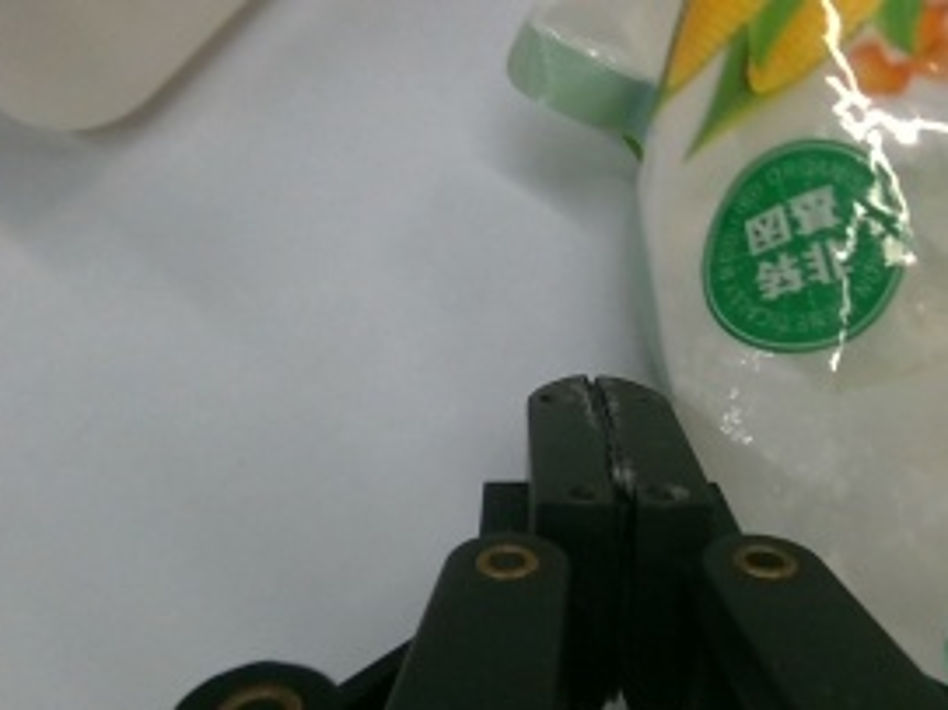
From this vantage point, how far off is the round green seal near (x=809, y=236)?
A: 5.7 centimetres
B: 8.1 centimetres
C: 16.3 centimetres
D: 11.5 centimetres
Answer:
D
I'd like to know the width of the round green seal near (x=809, y=236).
A: 5.2 centimetres
B: 1.5 centimetres
C: 2.8 centimetres
D: 0.8 centimetres
Answer:
C
